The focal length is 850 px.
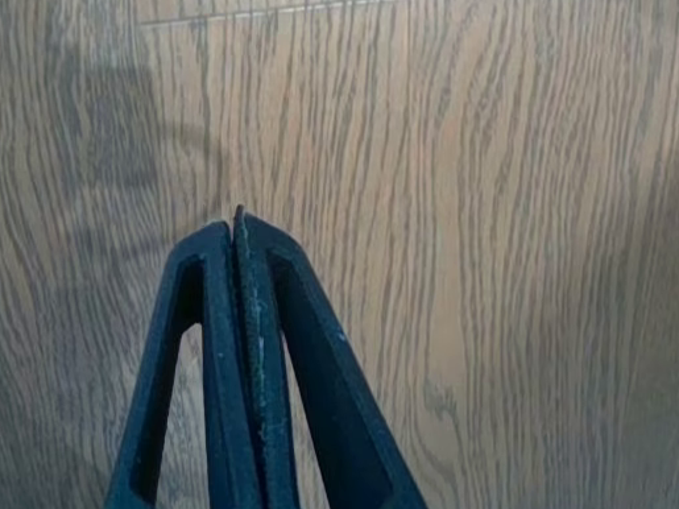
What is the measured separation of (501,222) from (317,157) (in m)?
0.11

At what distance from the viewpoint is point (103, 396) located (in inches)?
17.91

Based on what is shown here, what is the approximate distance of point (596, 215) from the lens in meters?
0.48

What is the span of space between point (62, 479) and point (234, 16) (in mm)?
276

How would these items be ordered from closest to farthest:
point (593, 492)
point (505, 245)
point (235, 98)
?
point (235, 98) → point (505, 245) → point (593, 492)

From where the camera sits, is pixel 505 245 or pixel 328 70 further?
pixel 505 245

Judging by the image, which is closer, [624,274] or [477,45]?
[477,45]

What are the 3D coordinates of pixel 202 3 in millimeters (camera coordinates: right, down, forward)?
(-66, -117, 389)

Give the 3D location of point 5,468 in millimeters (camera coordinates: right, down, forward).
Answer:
(-194, 124, 459)

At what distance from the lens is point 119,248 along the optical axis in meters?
0.42

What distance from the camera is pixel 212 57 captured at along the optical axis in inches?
15.70

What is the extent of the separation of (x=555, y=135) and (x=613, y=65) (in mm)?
41

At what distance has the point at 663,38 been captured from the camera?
44.8cm

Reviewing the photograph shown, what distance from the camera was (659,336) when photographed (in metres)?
0.52

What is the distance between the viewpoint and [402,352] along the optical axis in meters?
0.48

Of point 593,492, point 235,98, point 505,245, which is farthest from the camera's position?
point 593,492

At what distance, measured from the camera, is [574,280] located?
0.49 metres

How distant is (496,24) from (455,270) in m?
0.13

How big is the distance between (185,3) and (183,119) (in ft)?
0.18

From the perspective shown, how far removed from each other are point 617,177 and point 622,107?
0.04 metres

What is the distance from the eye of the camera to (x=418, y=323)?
477 mm

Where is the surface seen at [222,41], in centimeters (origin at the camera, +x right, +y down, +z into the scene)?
(-5.8, -10.1, 39.7)
